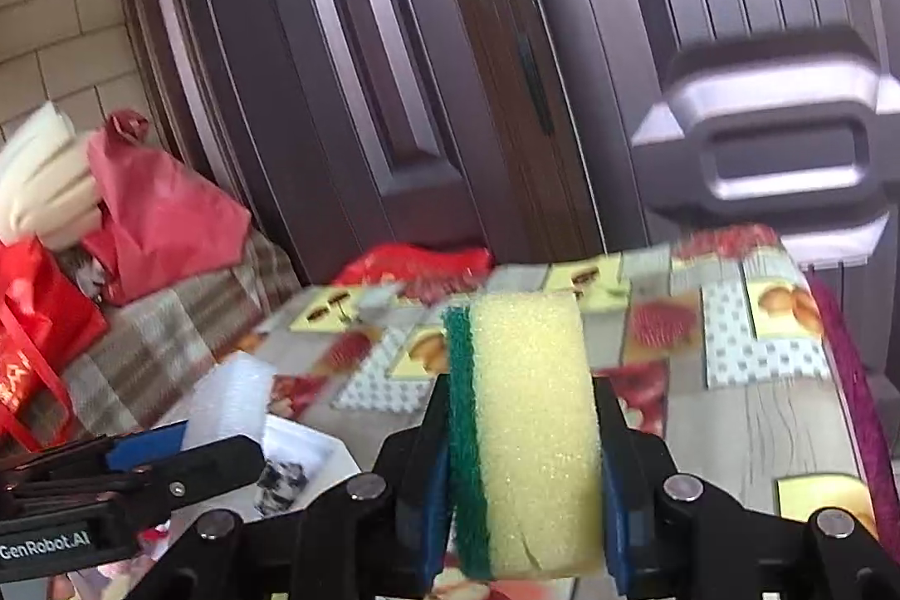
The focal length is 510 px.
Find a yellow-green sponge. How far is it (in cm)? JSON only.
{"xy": [527, 477], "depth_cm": 7.9}
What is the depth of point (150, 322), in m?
0.69
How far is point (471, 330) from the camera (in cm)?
9.5
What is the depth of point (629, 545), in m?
0.06
